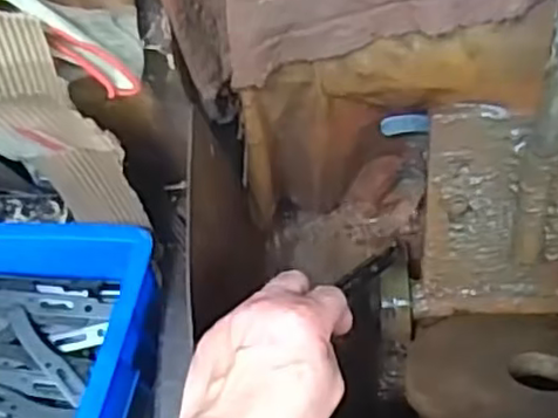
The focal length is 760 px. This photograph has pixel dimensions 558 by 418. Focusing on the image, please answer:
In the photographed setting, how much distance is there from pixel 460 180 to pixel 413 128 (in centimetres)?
6.3

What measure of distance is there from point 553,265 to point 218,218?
262mm

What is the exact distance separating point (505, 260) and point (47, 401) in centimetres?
36.9

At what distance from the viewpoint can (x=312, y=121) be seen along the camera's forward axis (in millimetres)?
536

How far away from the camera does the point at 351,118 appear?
545 millimetres

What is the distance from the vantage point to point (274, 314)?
409mm

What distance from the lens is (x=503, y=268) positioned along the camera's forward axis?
0.577 m

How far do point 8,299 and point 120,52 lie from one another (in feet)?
0.830

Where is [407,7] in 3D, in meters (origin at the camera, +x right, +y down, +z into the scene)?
(0.075, -0.115, 0.437)

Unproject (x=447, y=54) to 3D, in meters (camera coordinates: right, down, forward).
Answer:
(0.104, -0.095, 0.463)

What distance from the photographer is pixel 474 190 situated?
0.539 m

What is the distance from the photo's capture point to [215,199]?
528mm

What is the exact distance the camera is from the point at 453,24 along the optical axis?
44.0 cm

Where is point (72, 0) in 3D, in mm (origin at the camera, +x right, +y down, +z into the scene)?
(-124, -127, 494)

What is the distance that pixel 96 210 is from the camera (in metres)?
0.589

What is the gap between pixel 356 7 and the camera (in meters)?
0.442

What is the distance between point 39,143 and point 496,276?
0.344m

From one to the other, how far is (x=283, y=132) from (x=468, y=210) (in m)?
0.147
